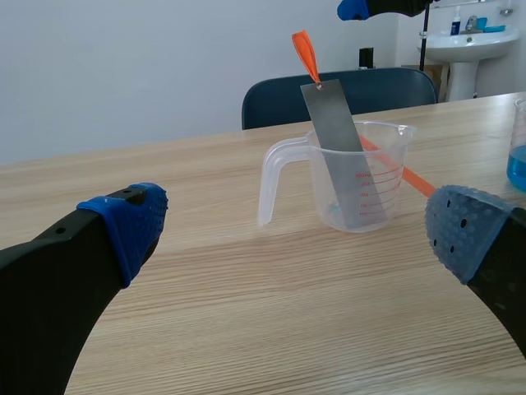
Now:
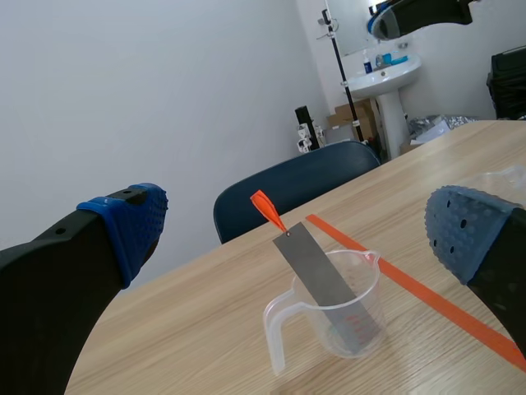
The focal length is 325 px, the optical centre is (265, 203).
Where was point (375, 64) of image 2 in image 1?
[464, 26]
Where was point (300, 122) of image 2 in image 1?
[360, 64]
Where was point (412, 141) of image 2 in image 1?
hidden
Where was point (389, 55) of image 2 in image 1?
[484, 20]
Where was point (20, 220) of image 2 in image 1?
[54, 59]
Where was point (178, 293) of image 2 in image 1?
[185, 155]
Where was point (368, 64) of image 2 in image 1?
[457, 24]
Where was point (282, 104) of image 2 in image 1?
[347, 42]
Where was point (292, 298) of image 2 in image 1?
[302, 146]
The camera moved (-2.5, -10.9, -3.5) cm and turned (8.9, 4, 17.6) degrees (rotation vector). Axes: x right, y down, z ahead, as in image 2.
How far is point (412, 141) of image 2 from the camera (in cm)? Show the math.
In image 1: hidden, so can't triangulate
Estimated depth ≈ 229.6 cm
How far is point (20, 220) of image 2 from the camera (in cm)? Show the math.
In image 1: (54, 59)
Lens distortion: small
With the camera's turn undone = (54, 59) rotated by (-8.9, -4, -17.6) degrees = (3, 182)
Disparity in y = 182 − 220 = -38 px
Pixels from centre = 182 − 203 = -21 px
Depth = (focal length × move down − pixels from centre × move ahead) / disparity = (325 × (-10.9) − (-21) × (-3.5)) / (-38) = (-3542.5 − 73.5) / (-38) = -3616 / (-38) = 95.2 cm
